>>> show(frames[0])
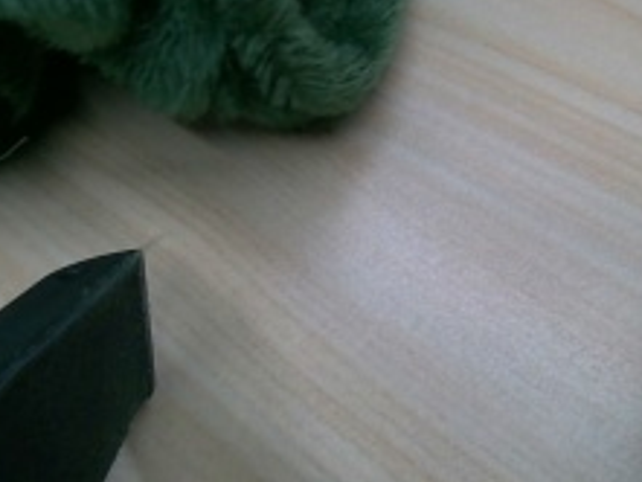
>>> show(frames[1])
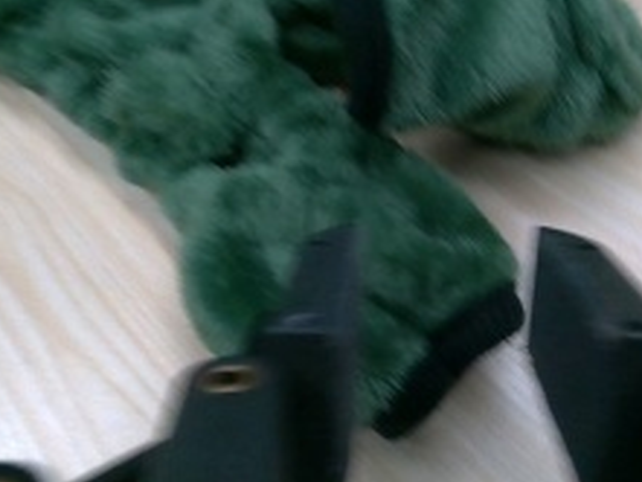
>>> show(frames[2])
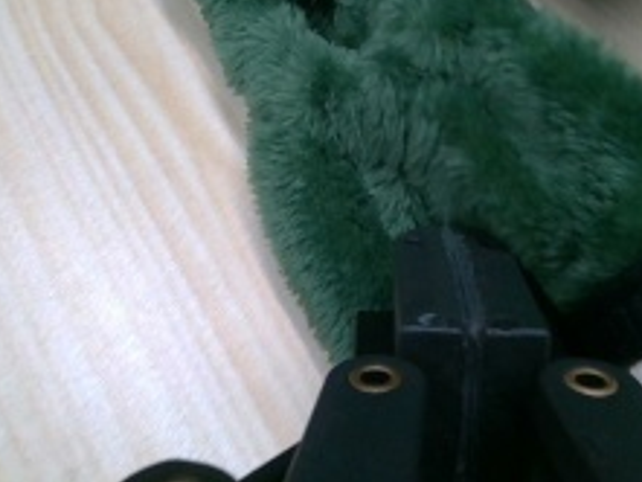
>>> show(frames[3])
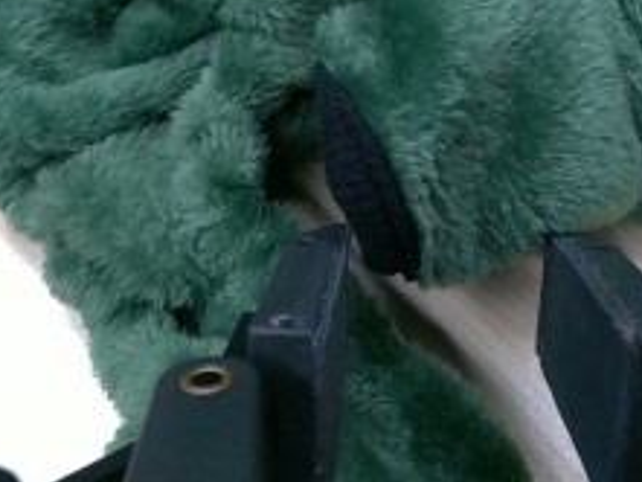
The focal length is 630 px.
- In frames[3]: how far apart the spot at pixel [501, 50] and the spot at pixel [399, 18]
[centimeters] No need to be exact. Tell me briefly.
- The distance is about 2 centimeters.
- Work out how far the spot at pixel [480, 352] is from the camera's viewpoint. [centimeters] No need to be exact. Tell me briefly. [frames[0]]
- It's about 10 centimeters away.
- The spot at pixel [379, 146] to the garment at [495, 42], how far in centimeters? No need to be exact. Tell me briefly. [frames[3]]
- Around 3 centimeters, point to point.
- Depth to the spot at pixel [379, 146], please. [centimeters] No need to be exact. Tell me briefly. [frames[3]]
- About 8 centimeters from the camera.
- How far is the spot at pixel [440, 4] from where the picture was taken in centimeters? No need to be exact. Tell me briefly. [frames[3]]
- It's 10 centimeters away.
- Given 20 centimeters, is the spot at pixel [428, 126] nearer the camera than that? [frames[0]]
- Yes.
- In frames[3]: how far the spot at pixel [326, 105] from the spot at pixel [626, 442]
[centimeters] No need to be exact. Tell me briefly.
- I'd say 6 centimeters.
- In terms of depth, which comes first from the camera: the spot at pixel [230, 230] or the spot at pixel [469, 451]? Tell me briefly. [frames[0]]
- It's the spot at pixel [469, 451].
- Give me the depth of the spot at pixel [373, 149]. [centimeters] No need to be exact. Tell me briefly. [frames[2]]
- It's roughly 9 centimeters from the lens.
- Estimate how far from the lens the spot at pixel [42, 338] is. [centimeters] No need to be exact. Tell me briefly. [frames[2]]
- About 13 centimeters.
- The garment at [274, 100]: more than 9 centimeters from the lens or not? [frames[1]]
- Yes.
